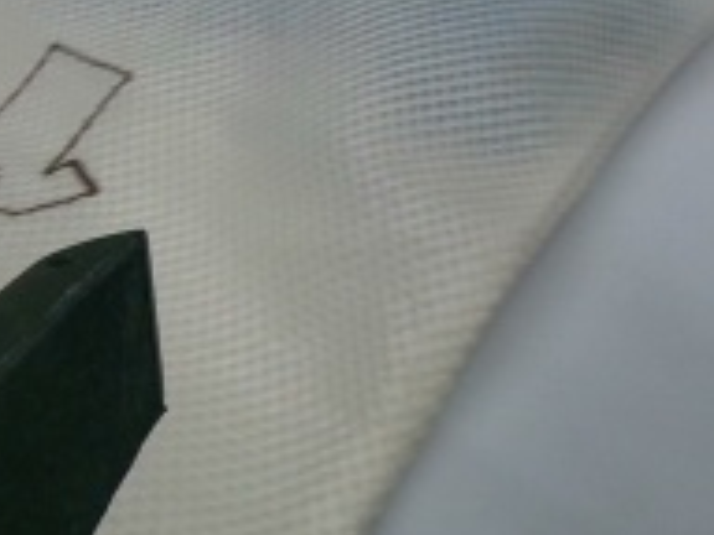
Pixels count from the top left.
estimated 3D distance, point (317, 373) to point (87, 462): 4.2 in.
point (87, 462) z-depth: 3.3 in.
point (563, 351) distance from viewpoint: 7.9 in.
depth of point (317, 373): 7.5 in.
